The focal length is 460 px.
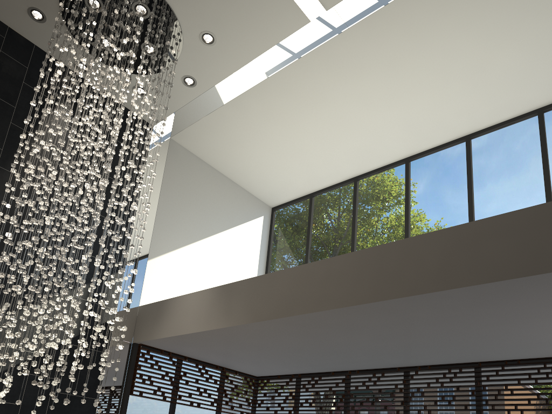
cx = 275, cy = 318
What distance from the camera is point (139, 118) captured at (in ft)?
14.9

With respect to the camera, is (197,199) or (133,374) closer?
(133,374)

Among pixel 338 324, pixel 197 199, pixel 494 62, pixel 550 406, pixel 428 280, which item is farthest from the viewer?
pixel 197 199

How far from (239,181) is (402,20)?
3655 mm

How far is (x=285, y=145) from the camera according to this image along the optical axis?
22.3 feet

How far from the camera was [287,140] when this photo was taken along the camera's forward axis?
670 centimetres

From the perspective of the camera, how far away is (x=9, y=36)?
5.25 m

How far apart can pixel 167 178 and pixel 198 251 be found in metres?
1.12

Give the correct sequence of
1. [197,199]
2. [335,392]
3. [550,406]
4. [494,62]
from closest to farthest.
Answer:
1. [550,406]
2. [494,62]
3. [335,392]
4. [197,199]

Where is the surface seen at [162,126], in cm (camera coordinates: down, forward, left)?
(-275, 664, 162)

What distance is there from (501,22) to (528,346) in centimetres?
327

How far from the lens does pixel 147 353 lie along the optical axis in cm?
596

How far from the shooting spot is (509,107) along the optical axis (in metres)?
5.74

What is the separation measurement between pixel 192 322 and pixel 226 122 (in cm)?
302

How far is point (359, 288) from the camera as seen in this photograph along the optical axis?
12.7 feet

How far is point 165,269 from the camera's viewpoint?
649 centimetres

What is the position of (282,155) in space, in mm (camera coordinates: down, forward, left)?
(-2467, 7028, -102)

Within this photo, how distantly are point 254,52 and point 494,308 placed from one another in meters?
3.92

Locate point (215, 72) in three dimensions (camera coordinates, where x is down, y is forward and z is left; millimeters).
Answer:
(-2979, 5625, 727)

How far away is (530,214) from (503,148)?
11.0ft

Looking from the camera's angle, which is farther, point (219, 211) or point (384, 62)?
point (219, 211)

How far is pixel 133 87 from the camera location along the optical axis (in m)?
5.97
